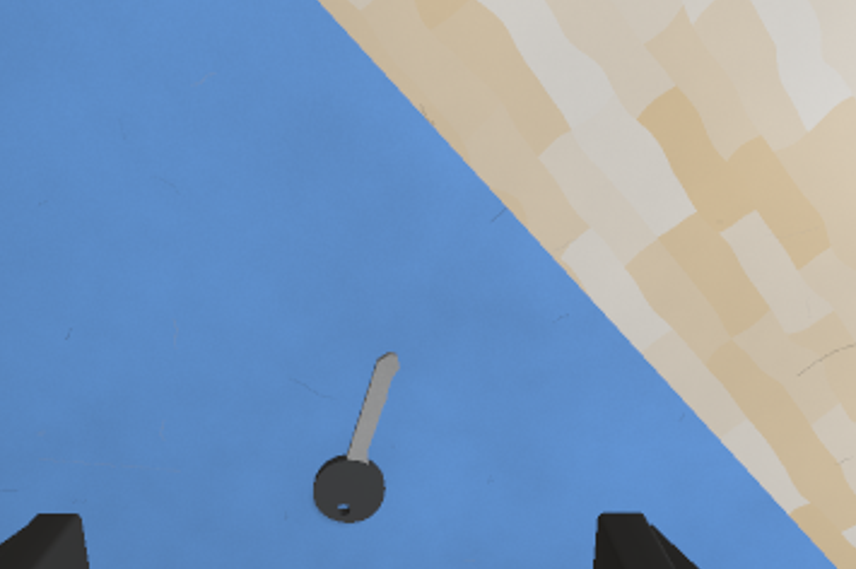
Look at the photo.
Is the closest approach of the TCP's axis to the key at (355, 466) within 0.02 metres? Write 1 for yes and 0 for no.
0
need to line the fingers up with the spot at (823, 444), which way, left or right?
Right.
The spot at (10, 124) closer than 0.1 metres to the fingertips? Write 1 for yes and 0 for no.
0
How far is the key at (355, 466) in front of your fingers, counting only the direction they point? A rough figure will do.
~9 centimetres.
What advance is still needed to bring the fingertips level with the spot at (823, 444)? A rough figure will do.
~10 centimetres.
